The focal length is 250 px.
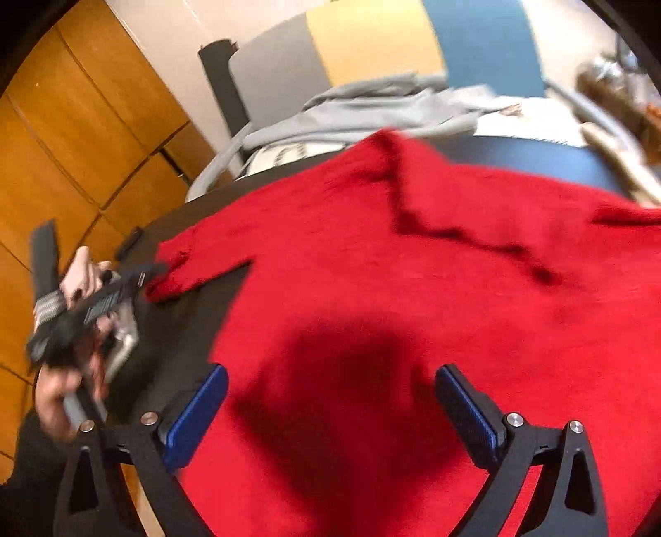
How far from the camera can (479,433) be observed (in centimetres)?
6.3

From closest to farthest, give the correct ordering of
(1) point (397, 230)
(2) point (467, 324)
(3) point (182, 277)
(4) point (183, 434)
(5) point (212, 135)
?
(4) point (183, 434)
(2) point (467, 324)
(1) point (397, 230)
(3) point (182, 277)
(5) point (212, 135)

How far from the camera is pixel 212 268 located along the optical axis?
0.24 metres

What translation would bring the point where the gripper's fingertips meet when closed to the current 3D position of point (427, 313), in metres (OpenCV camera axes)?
(0.061, -0.021, 0.023)

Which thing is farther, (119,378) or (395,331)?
(119,378)

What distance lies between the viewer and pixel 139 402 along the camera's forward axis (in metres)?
0.18

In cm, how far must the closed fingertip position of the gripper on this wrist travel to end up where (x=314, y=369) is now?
3.0

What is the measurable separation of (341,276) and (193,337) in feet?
0.47

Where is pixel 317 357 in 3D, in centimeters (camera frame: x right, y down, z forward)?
(-0.7, 4.4, 15.7)

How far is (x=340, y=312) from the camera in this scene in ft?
0.56

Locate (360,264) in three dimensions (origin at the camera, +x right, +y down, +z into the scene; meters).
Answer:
(0.024, -0.018, 0.190)

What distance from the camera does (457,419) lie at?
8.1 centimetres

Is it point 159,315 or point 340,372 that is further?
point 159,315

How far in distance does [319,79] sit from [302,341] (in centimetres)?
79.6

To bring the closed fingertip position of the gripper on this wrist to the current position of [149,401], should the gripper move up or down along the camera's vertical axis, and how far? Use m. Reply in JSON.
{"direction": "down", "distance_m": 0.070}

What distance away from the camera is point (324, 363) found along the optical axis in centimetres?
15.4

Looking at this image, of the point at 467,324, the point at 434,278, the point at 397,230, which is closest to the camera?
the point at 467,324

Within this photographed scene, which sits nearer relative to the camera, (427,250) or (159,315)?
(427,250)

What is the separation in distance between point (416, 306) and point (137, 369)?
27.2 cm

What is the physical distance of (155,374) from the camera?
19.2 centimetres

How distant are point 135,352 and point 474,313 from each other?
32.0cm

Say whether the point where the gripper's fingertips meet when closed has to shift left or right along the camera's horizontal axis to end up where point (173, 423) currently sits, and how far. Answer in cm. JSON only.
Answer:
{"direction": "left", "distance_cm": 4.9}

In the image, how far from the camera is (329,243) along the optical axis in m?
0.21

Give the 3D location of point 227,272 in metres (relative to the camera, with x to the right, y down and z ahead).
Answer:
(-0.099, -0.016, 0.234)

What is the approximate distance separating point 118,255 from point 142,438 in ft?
1.53

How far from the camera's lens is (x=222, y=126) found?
2.296 feet

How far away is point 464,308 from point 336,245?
4.42 inches
